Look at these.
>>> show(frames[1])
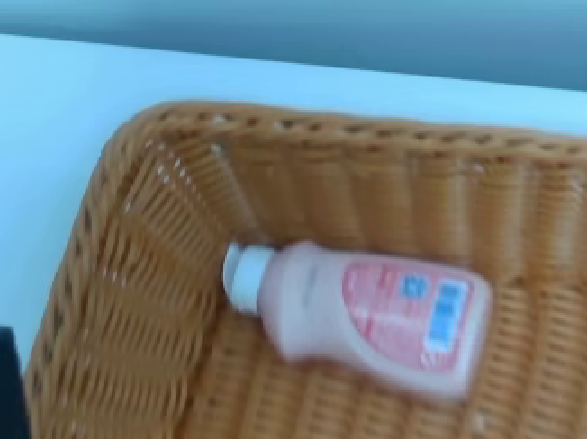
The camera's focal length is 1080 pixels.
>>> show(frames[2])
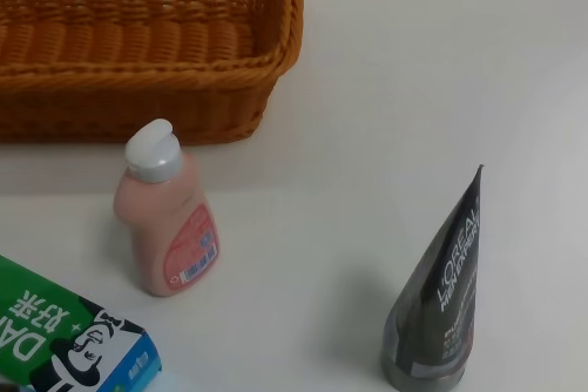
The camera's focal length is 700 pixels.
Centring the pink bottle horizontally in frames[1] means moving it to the left.
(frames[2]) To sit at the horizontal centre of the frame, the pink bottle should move right.
